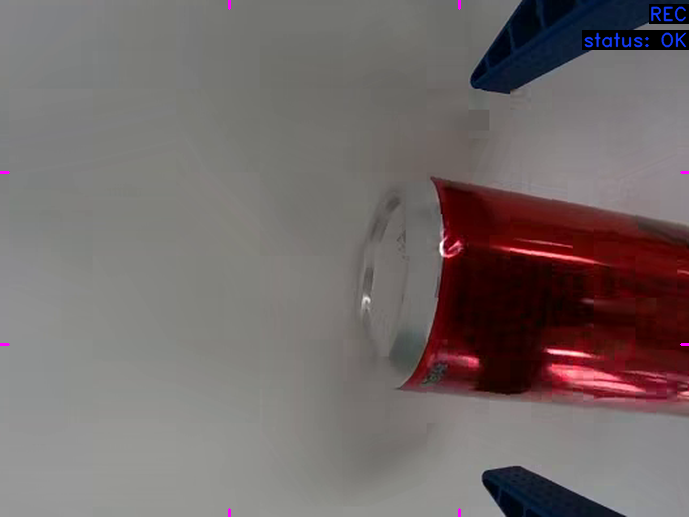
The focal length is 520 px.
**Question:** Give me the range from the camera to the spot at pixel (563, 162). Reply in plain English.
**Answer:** About 158 mm.

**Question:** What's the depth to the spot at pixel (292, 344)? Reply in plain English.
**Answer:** Maybe 155 mm.

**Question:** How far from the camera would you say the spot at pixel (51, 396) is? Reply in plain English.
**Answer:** Somewhere near 147 mm.

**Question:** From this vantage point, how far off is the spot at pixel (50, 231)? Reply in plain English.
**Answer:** Around 139 mm.

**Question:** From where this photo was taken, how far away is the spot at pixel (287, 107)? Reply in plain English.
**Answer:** Roughly 143 mm from the viewpoint.

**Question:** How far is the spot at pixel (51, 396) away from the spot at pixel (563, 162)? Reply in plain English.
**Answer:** They're about 168 mm apart.

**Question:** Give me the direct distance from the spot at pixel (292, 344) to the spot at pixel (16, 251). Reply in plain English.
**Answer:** It comes to 80 mm.

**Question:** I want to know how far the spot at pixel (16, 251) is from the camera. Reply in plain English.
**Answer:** About 139 mm from the camera.

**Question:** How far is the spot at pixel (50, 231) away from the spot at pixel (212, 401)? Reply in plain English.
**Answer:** Best guess: 66 mm.

